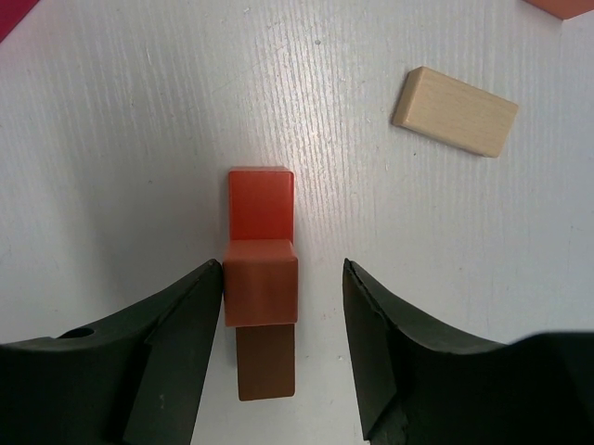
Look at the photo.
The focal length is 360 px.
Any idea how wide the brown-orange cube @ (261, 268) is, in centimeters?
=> 2.8 cm
